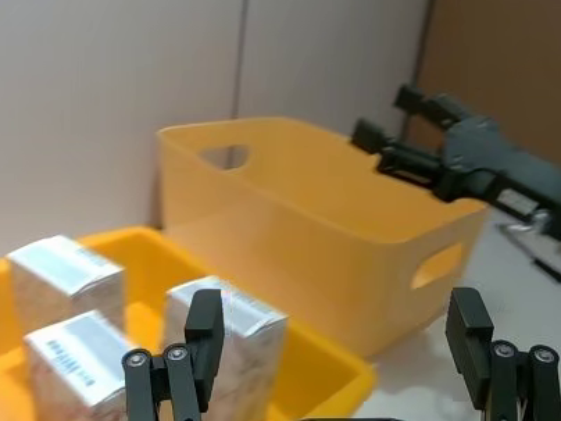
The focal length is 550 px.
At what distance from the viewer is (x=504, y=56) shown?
0.85m

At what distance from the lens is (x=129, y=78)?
1.699 ft

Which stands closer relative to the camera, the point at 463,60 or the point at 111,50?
the point at 111,50

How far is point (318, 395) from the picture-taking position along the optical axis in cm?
34.9

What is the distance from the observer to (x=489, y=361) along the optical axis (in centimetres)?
15.5

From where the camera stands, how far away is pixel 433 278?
487 mm

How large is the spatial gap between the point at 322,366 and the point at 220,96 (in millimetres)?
372

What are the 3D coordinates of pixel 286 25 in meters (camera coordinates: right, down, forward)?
(0.008, -0.225, 0.663)

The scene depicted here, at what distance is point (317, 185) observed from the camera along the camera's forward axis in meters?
0.67

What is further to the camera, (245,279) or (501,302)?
(501,302)

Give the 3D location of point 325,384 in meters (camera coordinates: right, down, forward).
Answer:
(0.029, 0.109, 0.343)

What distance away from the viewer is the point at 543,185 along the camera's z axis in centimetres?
32.9

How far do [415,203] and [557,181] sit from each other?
0.24m

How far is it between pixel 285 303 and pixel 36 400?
0.23 m

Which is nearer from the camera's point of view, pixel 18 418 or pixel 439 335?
pixel 18 418

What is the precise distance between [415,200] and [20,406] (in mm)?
403

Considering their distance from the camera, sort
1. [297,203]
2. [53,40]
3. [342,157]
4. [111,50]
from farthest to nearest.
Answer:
[297,203] > [342,157] > [111,50] > [53,40]

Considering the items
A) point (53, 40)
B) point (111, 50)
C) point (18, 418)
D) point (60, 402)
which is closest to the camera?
point (60, 402)

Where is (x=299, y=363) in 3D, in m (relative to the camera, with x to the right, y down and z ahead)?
(0.013, 0.099, 0.356)

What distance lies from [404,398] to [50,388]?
0.28 meters

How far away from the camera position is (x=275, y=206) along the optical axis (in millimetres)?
435

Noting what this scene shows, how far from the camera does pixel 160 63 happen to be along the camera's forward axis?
0.54m

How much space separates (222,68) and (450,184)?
355mm
